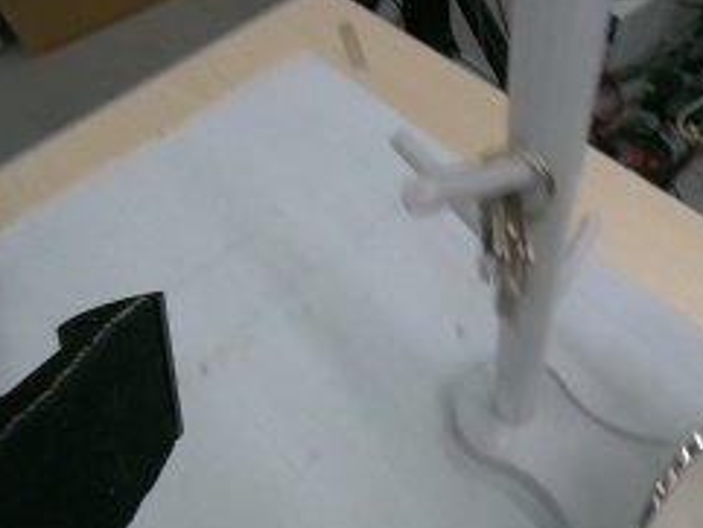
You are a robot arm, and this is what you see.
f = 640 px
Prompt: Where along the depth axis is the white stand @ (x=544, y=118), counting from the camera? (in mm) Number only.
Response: 141

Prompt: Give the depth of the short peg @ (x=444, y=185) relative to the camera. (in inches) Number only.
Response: 5.1

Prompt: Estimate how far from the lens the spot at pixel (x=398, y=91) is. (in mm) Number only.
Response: 490

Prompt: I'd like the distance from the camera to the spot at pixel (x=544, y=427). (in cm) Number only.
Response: 29.3

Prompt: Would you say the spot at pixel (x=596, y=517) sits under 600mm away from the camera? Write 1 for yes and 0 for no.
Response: 1

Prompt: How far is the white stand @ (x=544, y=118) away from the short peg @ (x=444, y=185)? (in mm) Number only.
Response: 32

